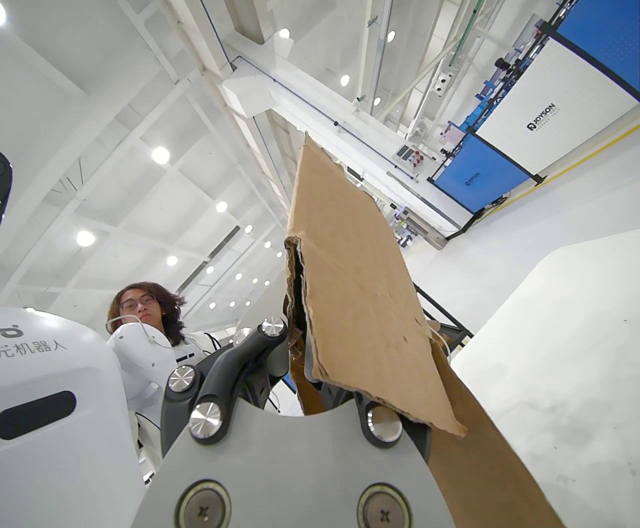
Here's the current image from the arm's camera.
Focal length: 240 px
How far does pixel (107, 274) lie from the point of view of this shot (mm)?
3080 mm from the camera.
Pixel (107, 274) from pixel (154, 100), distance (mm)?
Best guess: 2205 mm.
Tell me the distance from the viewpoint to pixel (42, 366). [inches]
It's 8.0 in away.
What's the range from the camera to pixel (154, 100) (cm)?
229.5 cm or so.
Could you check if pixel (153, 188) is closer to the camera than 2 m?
no
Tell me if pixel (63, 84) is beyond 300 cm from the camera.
no
